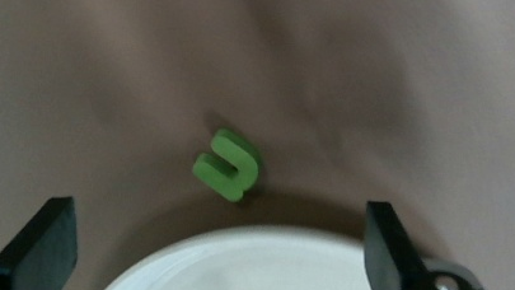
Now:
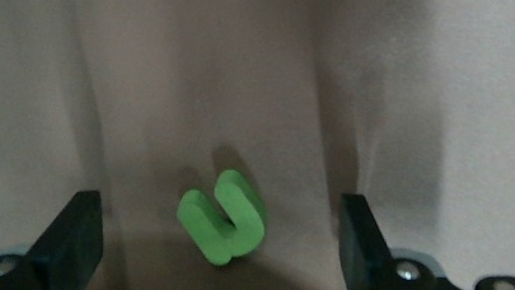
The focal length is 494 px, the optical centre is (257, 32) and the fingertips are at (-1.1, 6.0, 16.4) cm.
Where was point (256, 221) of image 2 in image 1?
[250, 160]
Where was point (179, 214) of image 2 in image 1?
[194, 171]
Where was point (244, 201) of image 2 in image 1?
[237, 148]
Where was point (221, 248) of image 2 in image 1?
[233, 188]
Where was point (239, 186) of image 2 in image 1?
[230, 139]
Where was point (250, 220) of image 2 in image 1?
[246, 161]
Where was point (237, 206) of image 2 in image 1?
[232, 153]
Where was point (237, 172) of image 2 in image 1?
[227, 129]
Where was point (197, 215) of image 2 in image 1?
[208, 169]
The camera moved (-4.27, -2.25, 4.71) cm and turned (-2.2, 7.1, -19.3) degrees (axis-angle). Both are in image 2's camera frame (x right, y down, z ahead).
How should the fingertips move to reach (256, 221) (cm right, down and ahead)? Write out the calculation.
In image 1: (250, 160)
Lens distortion: small
Without the rotation = (250, 160) rotated by (2.2, -7.1, 19.3) degrees = (151, 122)
Disparity in x = 151 - 256 = -105 px
Pixels from centre = 151 - 257 = -106 px
Depth = (focal length * move right - pixels from centre * move ahead) / disparity = (494 * (-4.27) - (-106) * 4.71) / (-105) = (-2109.38 - (-499.26)) / (-105) = -1610.12 / (-105) = 15.3 cm
Right of the camera = (x - centre x) * depth / focal length = (256 - 257) * 15.3 / 494 = 0.0 cm
Down from the camera = (y - centre y) * depth / focal length = (221 - 32) * 15.3 / 494 = 5.9 cm
From the fingertips = (right, down, depth) - fingertips = (0.0, 5.9, 15.3) - (-1.1, 6.0, 16.4) = (1.1, -0.1, -1.1) cm
Would the fingertips close on that exact spot? yes
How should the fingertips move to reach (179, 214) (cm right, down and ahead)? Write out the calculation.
In image 1: (194, 171)
Lens distortion: small
Without the rotation = (194, 171) rotated by (2.2, -7.1, 19.3) degrees = (92, 115)
Disparity in y = 115 - 214 = -99 px
Pixels from centre = 115 - 32 = 83 px
Depth = (focal length * move down - pixels from centre * move ahead) / disparity = (494 * (-2.25) - 83 * 4.71) / (-99) = (-1111.5 - 390.93) / (-99) = -1502.43 / (-99) = 15.2 cm
Right of the camera = (x - centre x) * depth / focal length = (179 - 257) * 15.2 / 494 = -2.4 cm
Down from the camera = (y - centre y) * depth / focal length = (214 - 32) * 15.2 / 494 = 5.6 cm
From the fingertips = (right, down, depth) - fingertips = (-2.4, 5.6, 15.2) - (-1.1, 6.0, 16.4) = (-1.3, -0.4, -1.2) cm
Would the fingertips close on that exact spot? yes
